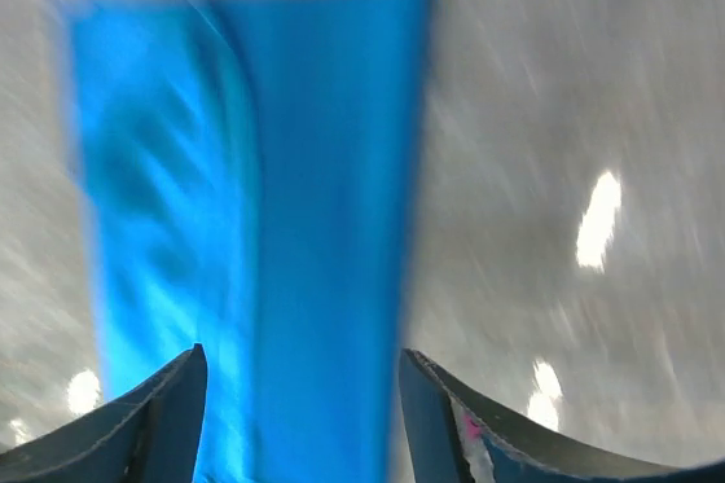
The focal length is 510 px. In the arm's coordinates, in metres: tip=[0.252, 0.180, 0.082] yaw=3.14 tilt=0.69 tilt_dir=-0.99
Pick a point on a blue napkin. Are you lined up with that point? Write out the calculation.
Blue napkin: pixel (246, 121)
Going straight down, the gripper lands at: (370, 296)
Error right in the image ≈ -0.054 m
Error up in the image ≈ 0.069 m
Image right, in the arm's axes = (cos(yaw), sin(yaw)) = (cos(3.14), sin(3.14)) = (-1.000, 0.002)
Image up, in the arm's axes = (-sin(yaw), cos(yaw)) = (-0.002, -1.000)
Move = error right × image right + error up × image up = -0.054 × (-1.000, 0.002) + 0.069 × (-0.002, -1.000) = (0.054, -0.069) m
Goal = tip + move = (0.252, 0.180) + (0.054, -0.069) = (0.306, 0.111) m
Length of the move = √(0.054² + (-0.069)²) = 0.088 m
Lined up (within 0.02 m)? 0.088 ≥ 0.02, so no
